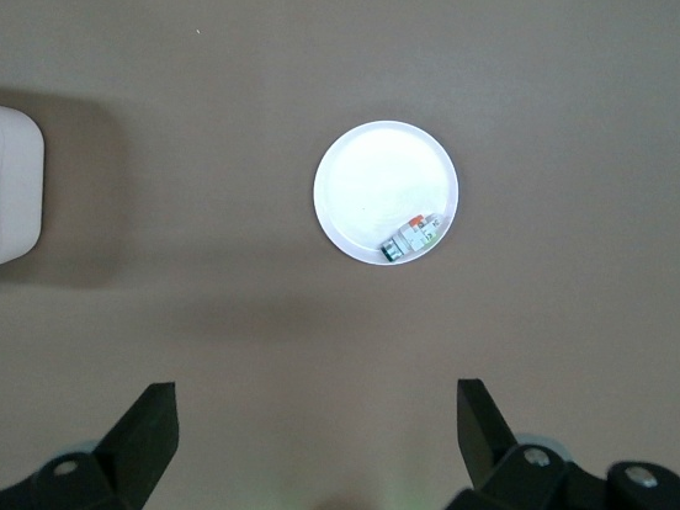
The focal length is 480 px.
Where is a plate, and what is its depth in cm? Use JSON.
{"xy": [386, 174], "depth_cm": 61.9}
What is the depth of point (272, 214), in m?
0.63
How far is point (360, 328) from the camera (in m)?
0.65
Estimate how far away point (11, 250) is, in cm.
57.4
